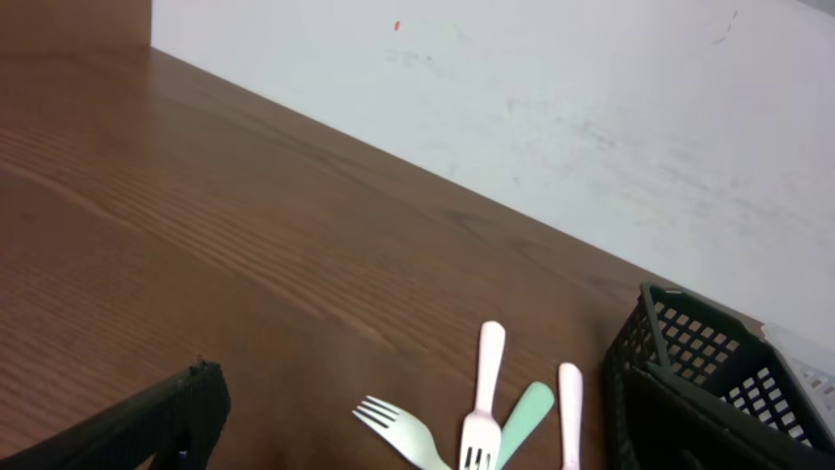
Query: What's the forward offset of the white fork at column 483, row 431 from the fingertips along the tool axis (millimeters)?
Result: Something like 138 mm.
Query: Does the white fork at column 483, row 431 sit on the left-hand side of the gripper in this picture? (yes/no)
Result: No.
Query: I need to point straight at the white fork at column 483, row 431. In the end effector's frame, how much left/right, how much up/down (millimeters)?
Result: The gripper should go 45 mm right and 185 mm down.
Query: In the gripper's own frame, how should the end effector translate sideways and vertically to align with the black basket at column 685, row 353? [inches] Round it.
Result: Go 10 in right and 8 in down.
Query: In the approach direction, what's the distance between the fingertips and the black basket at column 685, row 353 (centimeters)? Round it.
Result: 23 cm ahead.
